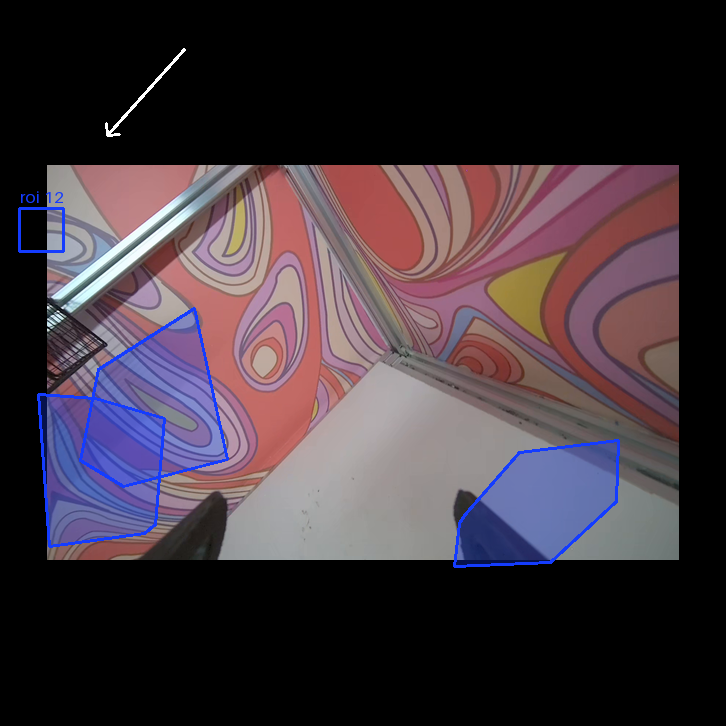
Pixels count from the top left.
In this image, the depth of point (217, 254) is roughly 16.9 in.
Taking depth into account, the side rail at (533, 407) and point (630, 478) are 5.2 in apart.
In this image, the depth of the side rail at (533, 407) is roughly 14.9 in.
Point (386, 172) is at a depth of 12.1 in.
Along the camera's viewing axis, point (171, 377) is 17.2 in out.
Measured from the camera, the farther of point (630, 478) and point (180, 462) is point (180, 462).
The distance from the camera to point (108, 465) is 16.5 in.
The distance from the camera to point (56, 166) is 12.3 in.
